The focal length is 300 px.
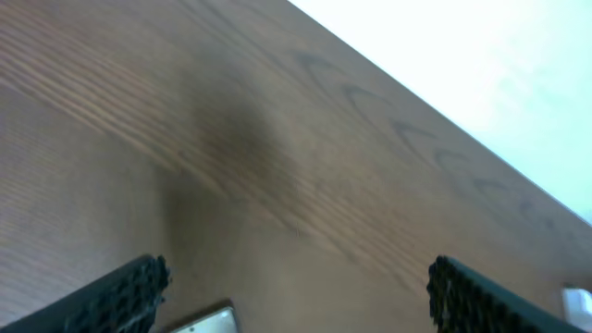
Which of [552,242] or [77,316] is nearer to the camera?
[77,316]

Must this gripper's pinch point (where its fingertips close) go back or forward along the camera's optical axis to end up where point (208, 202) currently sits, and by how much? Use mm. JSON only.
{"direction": "forward", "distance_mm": 225}

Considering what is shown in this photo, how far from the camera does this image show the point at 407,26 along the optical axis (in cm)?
47.0

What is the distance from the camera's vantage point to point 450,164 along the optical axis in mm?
542

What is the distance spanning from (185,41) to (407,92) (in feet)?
1.28

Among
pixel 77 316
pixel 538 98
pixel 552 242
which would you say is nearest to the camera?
pixel 77 316

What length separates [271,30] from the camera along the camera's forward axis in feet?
1.48

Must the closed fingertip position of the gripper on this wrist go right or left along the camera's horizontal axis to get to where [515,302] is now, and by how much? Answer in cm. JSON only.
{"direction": "right", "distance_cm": 4.9}

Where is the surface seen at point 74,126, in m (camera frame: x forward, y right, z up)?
(0.286, -0.215, 0.039)

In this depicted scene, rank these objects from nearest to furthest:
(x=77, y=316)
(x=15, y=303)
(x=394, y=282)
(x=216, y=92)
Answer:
(x=77, y=316) → (x=15, y=303) → (x=216, y=92) → (x=394, y=282)

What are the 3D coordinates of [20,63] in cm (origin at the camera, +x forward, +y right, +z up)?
(28.3, -26.4, 9.9)

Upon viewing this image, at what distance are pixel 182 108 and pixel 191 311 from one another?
8.41 inches

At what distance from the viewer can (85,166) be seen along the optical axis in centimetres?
27.8

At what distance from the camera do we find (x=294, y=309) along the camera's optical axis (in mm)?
323

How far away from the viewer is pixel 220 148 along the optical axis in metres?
0.35

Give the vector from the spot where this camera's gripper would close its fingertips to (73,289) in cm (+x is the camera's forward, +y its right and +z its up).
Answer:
(14.9, -18.4, -6.7)

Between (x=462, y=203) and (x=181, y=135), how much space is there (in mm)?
465

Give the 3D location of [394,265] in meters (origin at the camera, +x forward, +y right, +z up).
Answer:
(0.404, 0.130, -0.133)

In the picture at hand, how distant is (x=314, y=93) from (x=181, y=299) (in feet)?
1.04

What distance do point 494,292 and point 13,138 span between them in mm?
356

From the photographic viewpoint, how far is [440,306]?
0.09 metres

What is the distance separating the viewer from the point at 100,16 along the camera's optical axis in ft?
1.10

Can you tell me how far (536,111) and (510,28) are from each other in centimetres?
18.1

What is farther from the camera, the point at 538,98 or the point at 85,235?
the point at 538,98

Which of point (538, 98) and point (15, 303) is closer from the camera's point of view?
point (15, 303)

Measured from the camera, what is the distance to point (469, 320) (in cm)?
7.7

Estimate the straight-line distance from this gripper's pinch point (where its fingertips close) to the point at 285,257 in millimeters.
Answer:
252
